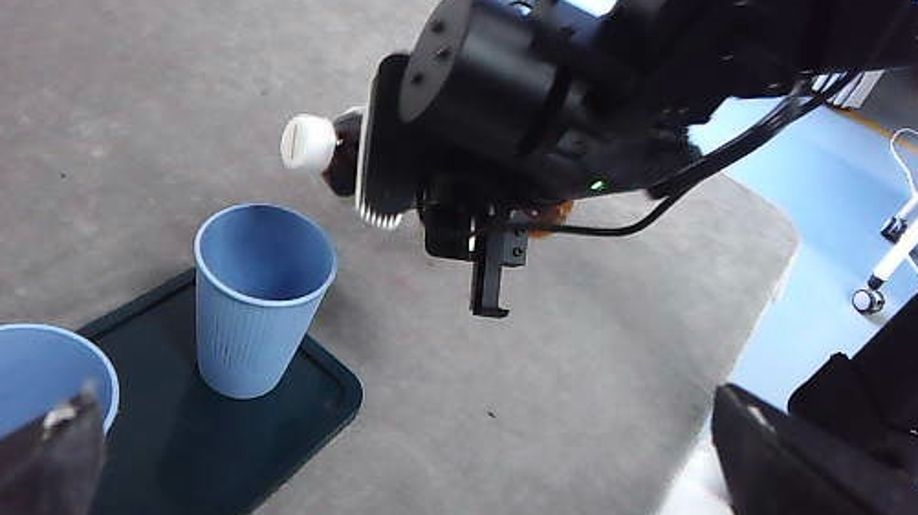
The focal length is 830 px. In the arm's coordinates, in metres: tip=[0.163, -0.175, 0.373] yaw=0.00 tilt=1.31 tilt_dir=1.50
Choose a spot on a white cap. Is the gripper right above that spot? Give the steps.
White cap: at (306, 143)
Spot straight below the gripper: below the image
Error right in the image ~ -0.022 m
Error up in the image ~ 0.299 m
Image right, in the arm's axes = (cos(yaw), sin(yaw)) = (cos(0.00), sin(0.00)) = (1.000, 0.000)
Image up, in the arm's axes = (-sin(yaw), cos(yaw)) = (0.000, 1.000)
Move = error right * image right + error up * image up = -0.022 * (1.000, 0.000) + 0.299 * (0.000, 1.000) = (-0.022, 0.299) m
Target = tip + move = (0.163, -0.175) + (-0.022, 0.299) = (0.141, 0.124) m
Distance to move = sqrt((-0.022)**2 + 0.299**2) = 0.300 m
Lined up (within 0.02 m)? 0.300 >= 0.02, so no
